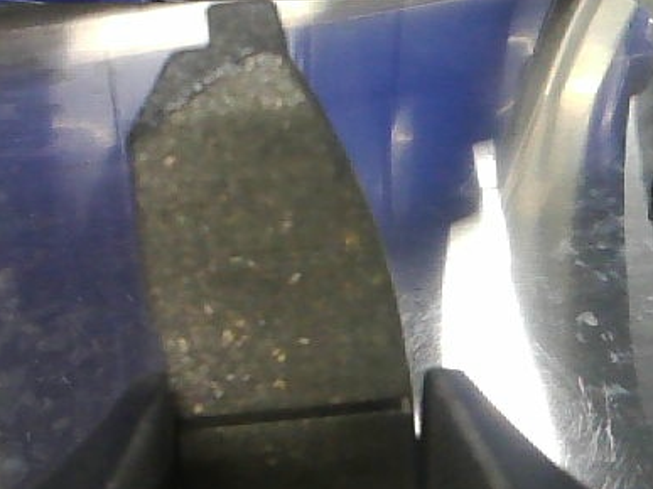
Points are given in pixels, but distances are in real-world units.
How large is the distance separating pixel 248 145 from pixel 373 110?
1.530ft

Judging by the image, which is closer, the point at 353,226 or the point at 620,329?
the point at 353,226

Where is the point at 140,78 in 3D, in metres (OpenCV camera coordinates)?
(-0.123, -0.110, 0.547)

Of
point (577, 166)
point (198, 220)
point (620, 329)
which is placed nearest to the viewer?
point (198, 220)

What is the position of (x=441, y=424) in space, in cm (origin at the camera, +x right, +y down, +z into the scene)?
(1.4, 2.2, 10.5)

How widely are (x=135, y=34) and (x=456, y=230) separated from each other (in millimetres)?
271

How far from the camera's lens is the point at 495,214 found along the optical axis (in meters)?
0.506

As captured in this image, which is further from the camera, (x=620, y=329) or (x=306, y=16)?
(x=306, y=16)

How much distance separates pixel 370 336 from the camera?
111 millimetres

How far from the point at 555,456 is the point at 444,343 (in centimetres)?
7.3

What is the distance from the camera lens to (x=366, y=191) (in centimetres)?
50.0

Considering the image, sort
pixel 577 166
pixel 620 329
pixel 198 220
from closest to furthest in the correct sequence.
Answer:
pixel 198 220 → pixel 620 329 → pixel 577 166

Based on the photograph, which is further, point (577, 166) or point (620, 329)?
point (577, 166)

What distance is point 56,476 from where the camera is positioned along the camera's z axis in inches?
3.50

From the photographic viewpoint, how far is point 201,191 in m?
0.109

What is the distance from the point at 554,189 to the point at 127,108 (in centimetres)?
27.4

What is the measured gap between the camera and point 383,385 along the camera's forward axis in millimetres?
111

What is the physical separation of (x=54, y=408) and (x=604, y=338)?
0.905 feet

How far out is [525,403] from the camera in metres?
0.402

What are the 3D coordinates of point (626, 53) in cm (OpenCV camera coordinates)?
(24.7, -15.8, 69.7)

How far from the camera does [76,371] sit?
36.8cm

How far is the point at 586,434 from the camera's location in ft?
1.297
